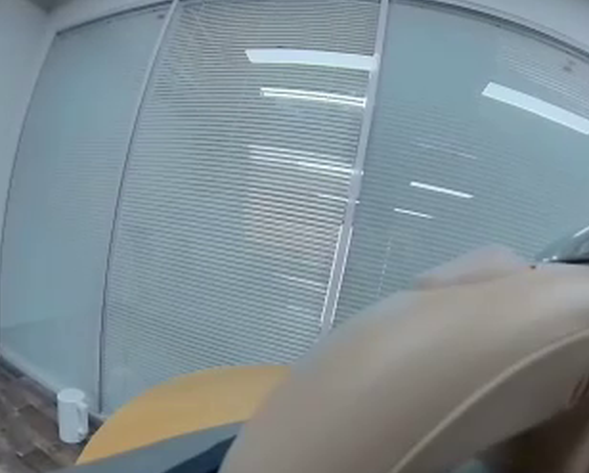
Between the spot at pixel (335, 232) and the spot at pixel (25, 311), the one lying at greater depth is the spot at pixel (25, 311).
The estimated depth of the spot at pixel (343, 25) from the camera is 119.3 cm.
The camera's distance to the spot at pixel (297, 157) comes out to 114.3 cm.
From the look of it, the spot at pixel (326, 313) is 105.3 cm from the camera.
